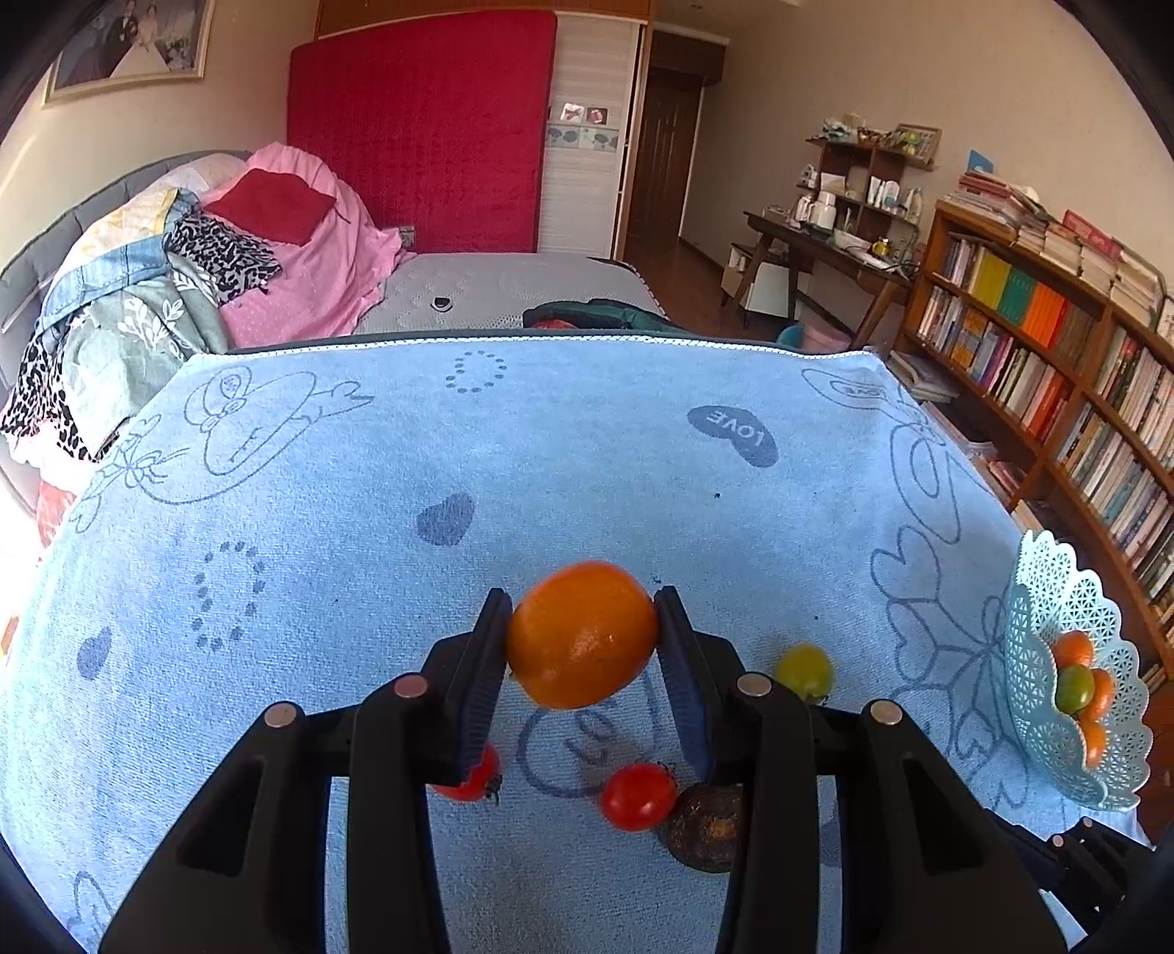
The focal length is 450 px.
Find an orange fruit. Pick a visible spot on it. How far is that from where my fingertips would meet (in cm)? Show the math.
Where the fingertips would meet: pixel (581, 602), depth: about 13.1 cm
Orange fruit: pixel (582, 633), depth: about 10.0 cm
Forward = object depth - fingertip depth = 10.0 - 13.1 = -3.1 cm
Right of the fingertips: about 0.0 cm
Down from the fingertips: about 0.0 cm
Straight-line distance = sqrt(forward^2 + right^2 + down^2) = sqrt((-3.1)^2 + 0.0^2 + 0.0^2) = 3.1 cm
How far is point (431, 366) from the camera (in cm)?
35.8
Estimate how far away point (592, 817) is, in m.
0.13
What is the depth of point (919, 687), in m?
0.17
